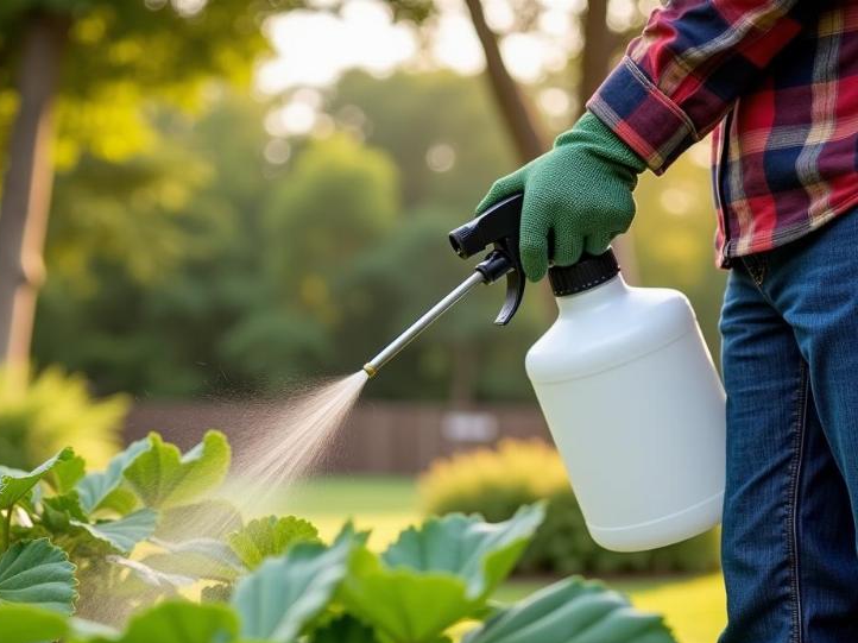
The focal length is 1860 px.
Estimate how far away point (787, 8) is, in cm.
131.3
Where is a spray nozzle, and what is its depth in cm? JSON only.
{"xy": [486, 271], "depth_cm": 142.6}
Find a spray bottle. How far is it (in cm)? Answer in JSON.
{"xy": [610, 388], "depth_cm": 140.2}
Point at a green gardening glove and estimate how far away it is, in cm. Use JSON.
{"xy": [573, 196], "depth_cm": 136.7}
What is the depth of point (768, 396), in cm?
138.9
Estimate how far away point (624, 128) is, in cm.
137.5
